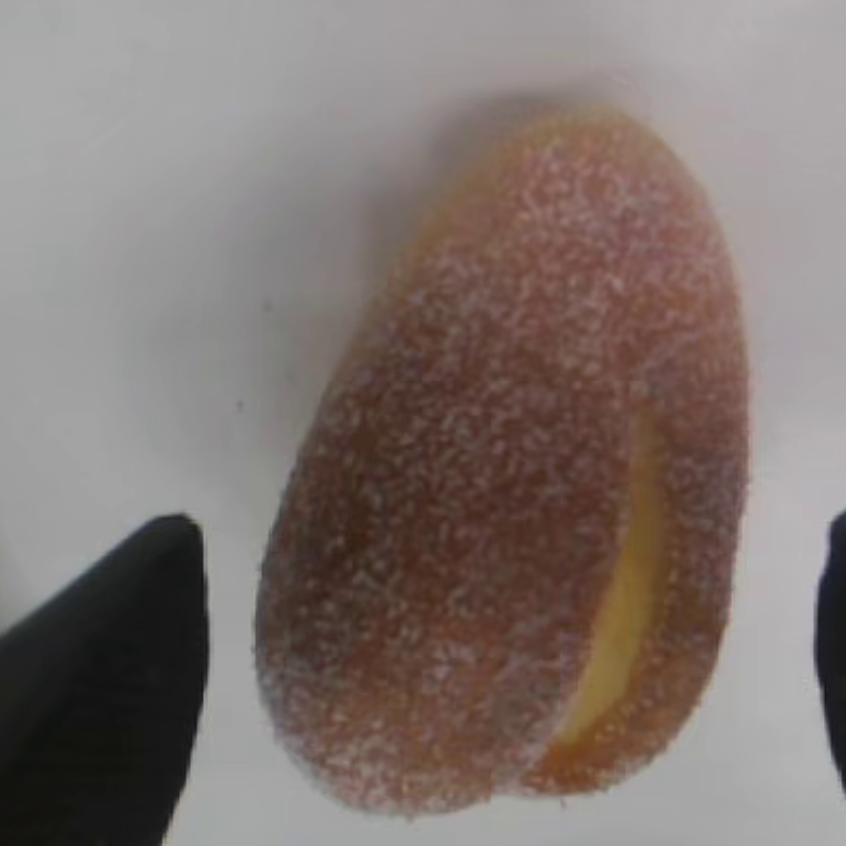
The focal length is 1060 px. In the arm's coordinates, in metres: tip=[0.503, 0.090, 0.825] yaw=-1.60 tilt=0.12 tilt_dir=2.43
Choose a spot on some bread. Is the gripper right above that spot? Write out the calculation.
Bread: pixel (498, 567)
Spot straight below the gripper: (512, 592)
Offset right in the picture ≈ -0.001 m
Offset up in the picture ≈ 0.003 m
Picture right, in the arm's axes = (cos(yaw), sin(yaw)) = (cos(-1.60), sin(-1.60)) = (-0.029, -1.000)
Picture up, in the arm's axes = (-sin(yaw), cos(yaw)) = (1.000, -0.029)
Move = offset right × picture right + offset up × picture up = -0.001 × (-0.029, -1.000) + 0.003 × (1.000, -0.029) = (0.003, 0.001) m
Goal = tip + move = (0.503, 0.090) + (0.003, 0.001) = (0.506, 0.091) m
Length of the move = √(0.003² + 0.001²) = 0.003 m
Lined up (within 0.02 m)? 0.003 < 0.02, so yes
